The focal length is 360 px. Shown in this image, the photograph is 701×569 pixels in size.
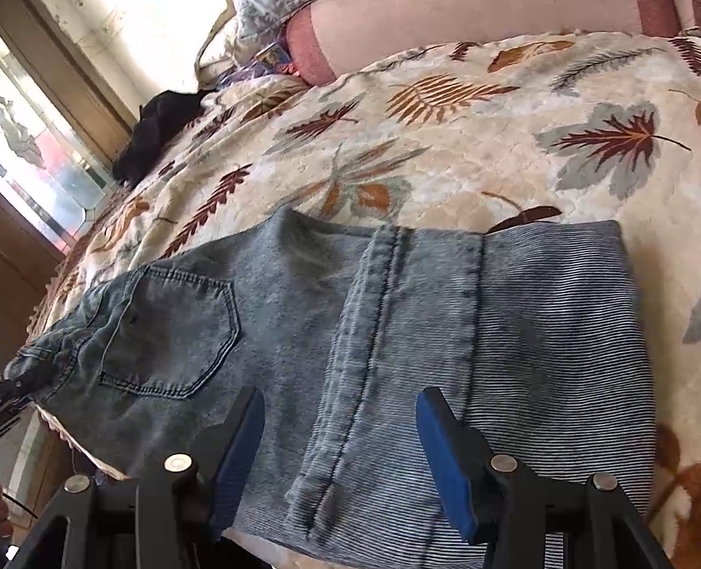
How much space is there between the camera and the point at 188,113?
2.572ft

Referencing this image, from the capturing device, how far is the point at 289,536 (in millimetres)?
143

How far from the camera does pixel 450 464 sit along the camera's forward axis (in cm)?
8.1

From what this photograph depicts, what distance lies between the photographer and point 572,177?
8.80 inches

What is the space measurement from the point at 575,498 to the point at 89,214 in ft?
4.623

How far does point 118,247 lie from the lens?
513mm

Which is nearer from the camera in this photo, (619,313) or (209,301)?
(619,313)

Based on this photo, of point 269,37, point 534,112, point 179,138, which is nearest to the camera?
point 534,112

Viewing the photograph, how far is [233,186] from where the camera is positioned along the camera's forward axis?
17.60 inches

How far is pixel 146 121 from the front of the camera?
0.750m

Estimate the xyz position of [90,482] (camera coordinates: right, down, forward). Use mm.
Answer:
(-62, 47, 59)

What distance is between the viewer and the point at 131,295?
274 millimetres

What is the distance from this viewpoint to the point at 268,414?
192 mm

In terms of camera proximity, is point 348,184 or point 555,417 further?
point 348,184

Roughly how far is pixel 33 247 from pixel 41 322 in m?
0.550

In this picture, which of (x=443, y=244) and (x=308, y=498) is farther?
(x=443, y=244)

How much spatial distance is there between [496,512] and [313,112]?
1.826 feet

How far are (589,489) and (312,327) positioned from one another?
171 millimetres

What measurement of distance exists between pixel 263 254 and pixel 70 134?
1253 millimetres

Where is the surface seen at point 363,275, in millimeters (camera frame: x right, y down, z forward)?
(7, -5, 204)

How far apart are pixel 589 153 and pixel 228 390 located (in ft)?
1.057

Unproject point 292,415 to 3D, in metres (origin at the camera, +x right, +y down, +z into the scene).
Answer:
(-0.032, 0.073, 0.189)

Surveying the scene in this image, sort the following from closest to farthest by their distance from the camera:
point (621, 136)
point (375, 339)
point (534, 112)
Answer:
point (375, 339)
point (621, 136)
point (534, 112)
